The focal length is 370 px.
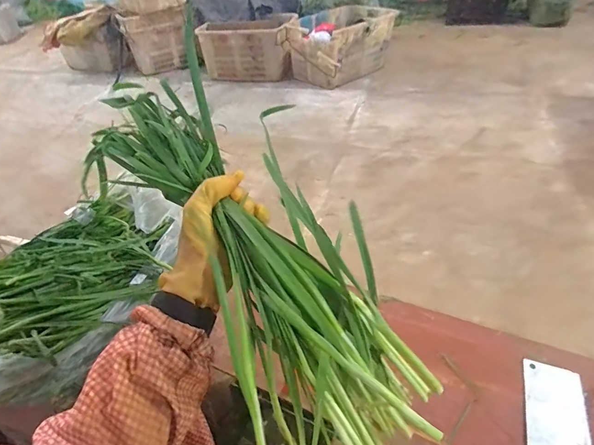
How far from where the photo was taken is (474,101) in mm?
2328

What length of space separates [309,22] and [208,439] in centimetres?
274.0

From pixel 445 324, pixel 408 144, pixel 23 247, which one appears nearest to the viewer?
pixel 445 324

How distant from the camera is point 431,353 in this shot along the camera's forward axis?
0.668m

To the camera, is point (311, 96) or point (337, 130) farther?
point (311, 96)

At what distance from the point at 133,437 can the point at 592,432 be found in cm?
66.0

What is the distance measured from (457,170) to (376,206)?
0.461 meters

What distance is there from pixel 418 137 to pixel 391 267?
3.129ft

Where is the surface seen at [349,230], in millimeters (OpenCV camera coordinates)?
(194, 33, 1443)

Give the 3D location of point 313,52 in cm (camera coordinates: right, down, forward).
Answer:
(9.2, -113.0, 254.8)

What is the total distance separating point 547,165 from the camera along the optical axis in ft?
5.764

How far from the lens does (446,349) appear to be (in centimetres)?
67.3

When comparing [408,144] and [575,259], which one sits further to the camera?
[408,144]

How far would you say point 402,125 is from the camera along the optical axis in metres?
2.110

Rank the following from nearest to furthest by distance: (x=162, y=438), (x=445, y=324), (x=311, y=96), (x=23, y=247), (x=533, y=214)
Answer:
(x=162, y=438)
(x=445, y=324)
(x=23, y=247)
(x=533, y=214)
(x=311, y=96)

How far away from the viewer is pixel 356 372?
0.250m

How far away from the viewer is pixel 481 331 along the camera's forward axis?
69.3 centimetres

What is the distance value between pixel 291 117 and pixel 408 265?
129.2 centimetres

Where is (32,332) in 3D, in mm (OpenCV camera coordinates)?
(-414, 172, 525)

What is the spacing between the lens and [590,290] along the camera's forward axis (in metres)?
1.163

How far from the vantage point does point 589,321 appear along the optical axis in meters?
1.080

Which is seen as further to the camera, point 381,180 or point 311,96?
point 311,96

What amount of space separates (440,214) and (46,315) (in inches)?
55.64
